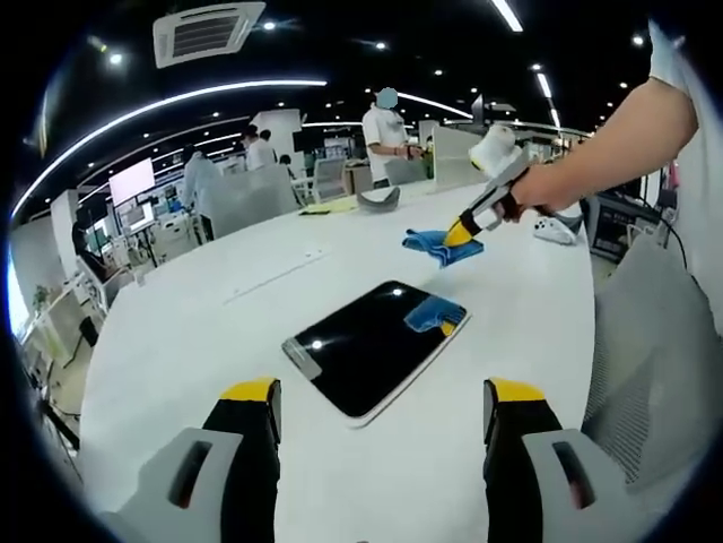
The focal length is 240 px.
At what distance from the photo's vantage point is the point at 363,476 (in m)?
0.154

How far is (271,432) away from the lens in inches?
2.88

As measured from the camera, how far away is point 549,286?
36.8 cm

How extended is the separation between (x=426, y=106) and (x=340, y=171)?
12.943 feet

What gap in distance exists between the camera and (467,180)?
1342 mm

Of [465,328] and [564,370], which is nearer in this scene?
[564,370]

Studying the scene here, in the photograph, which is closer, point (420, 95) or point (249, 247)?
point (249, 247)

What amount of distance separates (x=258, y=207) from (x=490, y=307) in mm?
1127

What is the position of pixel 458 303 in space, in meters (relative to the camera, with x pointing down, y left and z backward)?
(0.044, -0.131, -0.361)

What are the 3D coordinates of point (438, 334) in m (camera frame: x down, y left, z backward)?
(0.077, -0.084, -0.302)

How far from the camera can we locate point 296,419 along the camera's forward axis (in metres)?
0.209

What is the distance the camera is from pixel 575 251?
48.8 cm

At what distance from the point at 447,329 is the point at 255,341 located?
27.8 cm

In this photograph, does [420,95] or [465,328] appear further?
[420,95]

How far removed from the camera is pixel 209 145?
4.301 metres

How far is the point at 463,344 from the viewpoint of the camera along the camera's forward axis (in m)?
0.285

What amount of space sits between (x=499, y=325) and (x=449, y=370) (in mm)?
114
